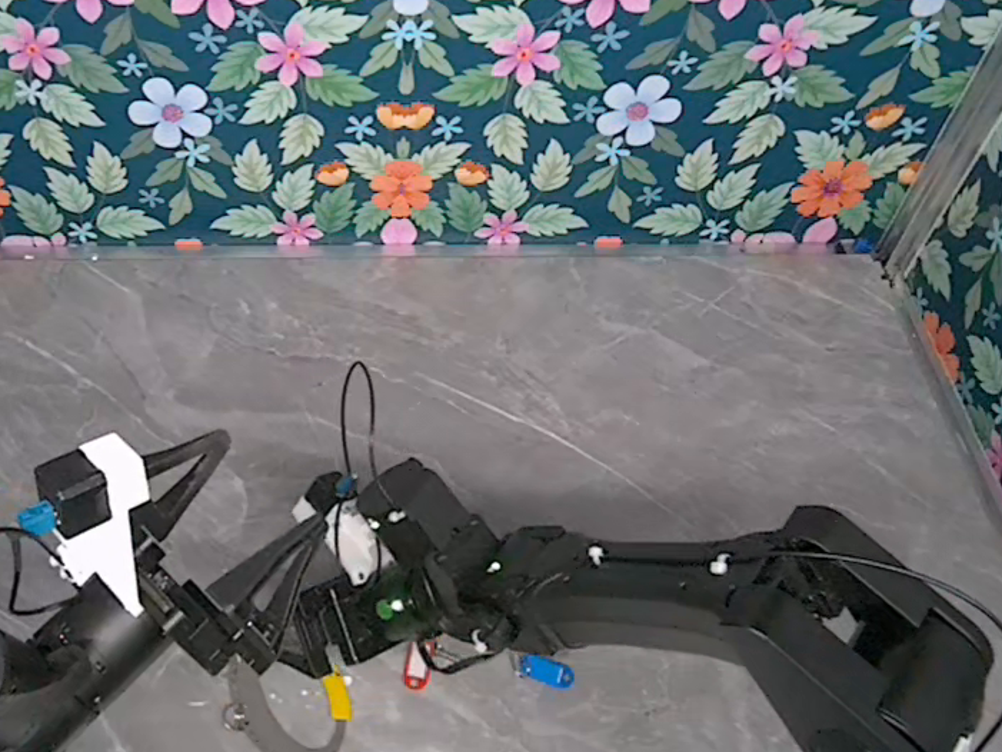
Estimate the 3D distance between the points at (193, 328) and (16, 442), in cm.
22.7
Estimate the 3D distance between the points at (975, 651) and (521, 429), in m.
0.572
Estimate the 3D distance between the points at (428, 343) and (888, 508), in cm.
48.4
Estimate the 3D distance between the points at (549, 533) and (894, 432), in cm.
56.0
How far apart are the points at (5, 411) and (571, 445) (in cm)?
58.7
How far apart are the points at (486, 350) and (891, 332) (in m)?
0.444
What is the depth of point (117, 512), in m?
0.521
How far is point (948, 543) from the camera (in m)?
1.010
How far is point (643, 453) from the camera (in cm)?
104.9
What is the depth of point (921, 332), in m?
1.224
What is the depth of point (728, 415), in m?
1.096
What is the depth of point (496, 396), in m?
1.107
